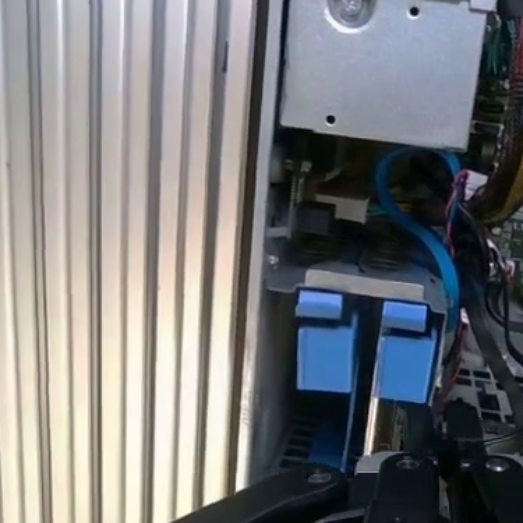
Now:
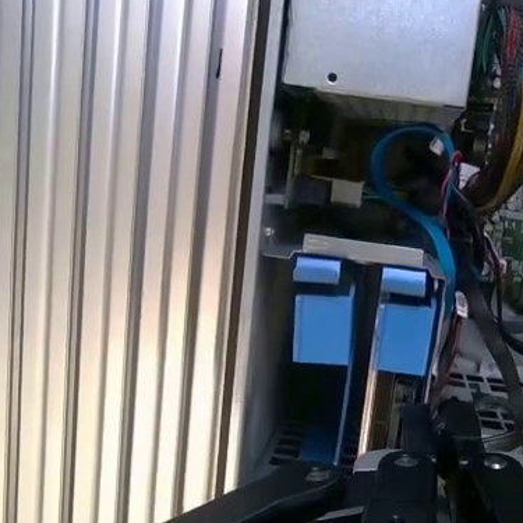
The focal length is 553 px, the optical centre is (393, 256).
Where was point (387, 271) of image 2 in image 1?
[388, 304]
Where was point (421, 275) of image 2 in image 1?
[422, 309]
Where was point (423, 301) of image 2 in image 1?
[423, 334]
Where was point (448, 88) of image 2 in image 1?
[449, 129]
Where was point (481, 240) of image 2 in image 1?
[487, 252]
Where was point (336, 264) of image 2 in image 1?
[338, 298]
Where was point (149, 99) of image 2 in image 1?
[157, 97]
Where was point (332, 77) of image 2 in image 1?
[330, 119]
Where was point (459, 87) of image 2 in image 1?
[461, 126]
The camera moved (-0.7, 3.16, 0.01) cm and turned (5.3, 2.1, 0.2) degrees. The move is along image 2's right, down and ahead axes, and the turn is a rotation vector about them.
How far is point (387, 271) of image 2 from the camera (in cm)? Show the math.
Same point in image 1: (388, 304)
Lens distortion: small
With the camera's turn undone = (388, 304) rotated by (-5.3, -2.1, -0.2) degrees = (368, 356)
Shift in y = 356 - 271 = 85 px
Pixels from centre = 356 - 256 = 100 px
Depth = (focal length * move down - pixels from centre * move ahead) / shift = (553 * 3.16 - 100 * 0.01) / 85 = (1747.48 - 1) / 85 = 1746.48 / 85 = 20.5 cm
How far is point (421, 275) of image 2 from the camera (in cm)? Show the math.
Same point in image 1: (422, 309)
Lens distortion: small
With the camera's turn undone = (422, 309) rotated by (-5.3, -2.1, -0.2) degrees = (402, 361)
Shift in y = 361 - 275 = 86 px
Pixels from centre = 361 - 256 = 105 px
Depth = (focal length * move down - pixels from centre * move ahead) / shift = (553 * 3.16 - 105 * 0.01) / 86 = (1747.48 - 1.05) / 86 = 1746.43 / 86 = 20.3 cm
